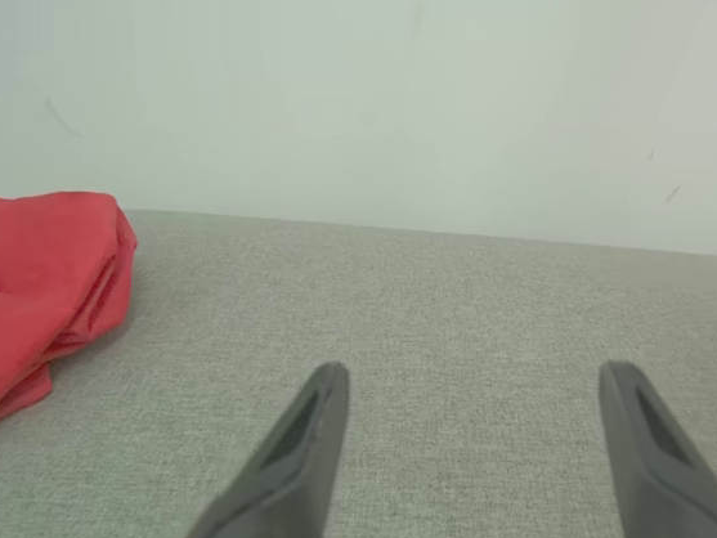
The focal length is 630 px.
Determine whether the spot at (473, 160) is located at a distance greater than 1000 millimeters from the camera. no
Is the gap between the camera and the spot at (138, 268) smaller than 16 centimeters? no
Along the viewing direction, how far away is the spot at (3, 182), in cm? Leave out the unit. 65.6
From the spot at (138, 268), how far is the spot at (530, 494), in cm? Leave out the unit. 26.2
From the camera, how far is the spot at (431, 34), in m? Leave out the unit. 0.571
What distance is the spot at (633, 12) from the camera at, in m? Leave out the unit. 0.545
